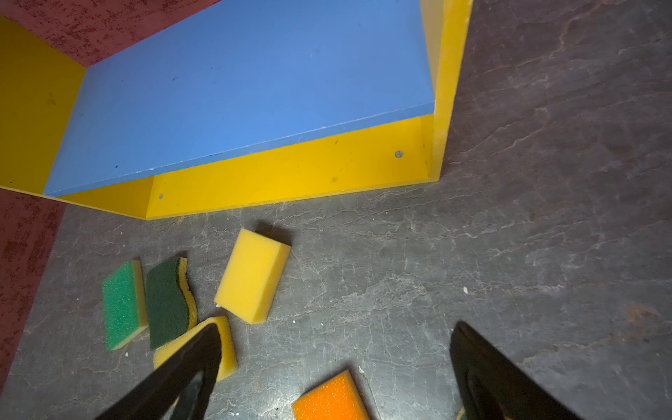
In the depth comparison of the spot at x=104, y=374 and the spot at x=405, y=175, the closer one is the spot at x=405, y=175.
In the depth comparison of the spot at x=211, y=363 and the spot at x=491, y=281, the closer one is the spot at x=211, y=363.
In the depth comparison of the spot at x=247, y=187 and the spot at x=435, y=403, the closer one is the spot at x=435, y=403.
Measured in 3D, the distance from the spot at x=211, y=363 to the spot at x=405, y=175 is 258 mm.
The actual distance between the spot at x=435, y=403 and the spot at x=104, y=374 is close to 505 mm.
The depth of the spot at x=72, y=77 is 356 mm.
